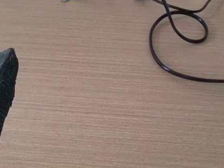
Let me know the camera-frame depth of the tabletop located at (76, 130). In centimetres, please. 31.4 cm
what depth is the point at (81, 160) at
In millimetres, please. 292 mm
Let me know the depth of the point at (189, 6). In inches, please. 18.2 in
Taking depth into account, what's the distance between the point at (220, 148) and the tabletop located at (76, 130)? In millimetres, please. 133 mm
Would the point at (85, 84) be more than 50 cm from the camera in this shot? No
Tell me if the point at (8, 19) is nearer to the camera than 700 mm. Yes
